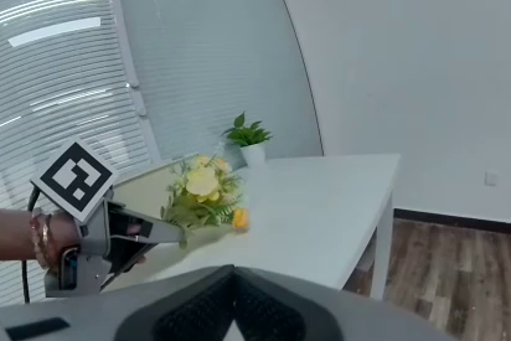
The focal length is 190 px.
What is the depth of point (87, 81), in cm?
47.6
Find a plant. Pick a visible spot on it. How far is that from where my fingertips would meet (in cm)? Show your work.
Where the fingertips would meet: at (229, 265), depth ~ 10.7 cm
Plant: at (241, 135), depth ~ 74.8 cm
Ahead = object depth - fingertip depth = 74.8 - 10.7 = 64.1 cm
Right of the fingertips ~ 0.6 cm
Down from the fingertips ~ -22.3 cm
Distance = sqrt(ahead**2 + right**2 + down**2) = sqrt(64.1**2 + 0.6**2 + (-22.3)**2) = 67.9 cm
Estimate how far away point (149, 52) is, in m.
0.583
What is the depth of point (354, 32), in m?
0.890
